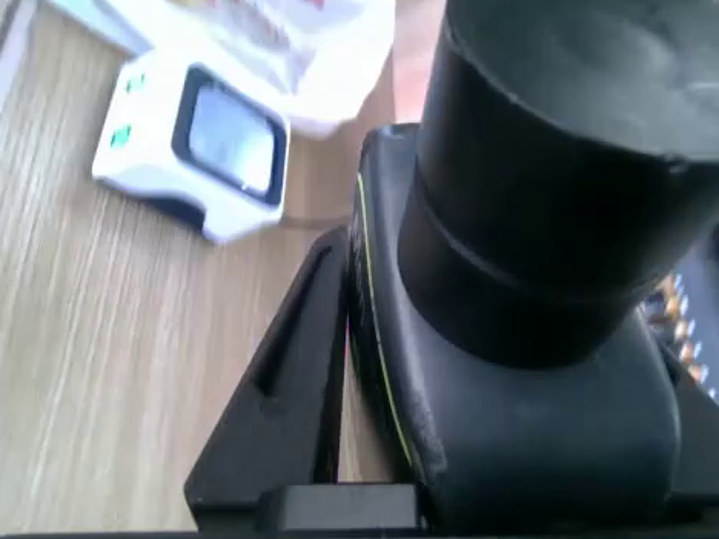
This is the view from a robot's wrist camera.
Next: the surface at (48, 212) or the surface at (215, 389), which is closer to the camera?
From the camera's viewpoint, the closer of the surface at (48, 212) and the surface at (215, 389) is the surface at (48, 212).
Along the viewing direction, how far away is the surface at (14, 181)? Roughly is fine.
The distance from the camera to the surface at (14, 181) is 0.33 meters.
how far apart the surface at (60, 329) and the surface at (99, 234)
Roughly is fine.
Measured point to point, the surface at (60, 329) and the surface at (99, 234) are 0.07 meters apart.
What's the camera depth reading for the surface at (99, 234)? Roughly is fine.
The z-distance from the camera to the surface at (99, 234) is 0.37 meters.
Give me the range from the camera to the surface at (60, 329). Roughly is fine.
Relative to the camera, the surface at (60, 329) sits at a depth of 0.34 meters.
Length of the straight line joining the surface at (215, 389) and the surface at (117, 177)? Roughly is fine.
The segment joining the surface at (215, 389) and the surface at (117, 177) has a length of 0.19 meters.
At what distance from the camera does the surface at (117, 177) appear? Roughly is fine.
Seen from the camera, the surface at (117, 177) lies at a depth of 0.36 meters.
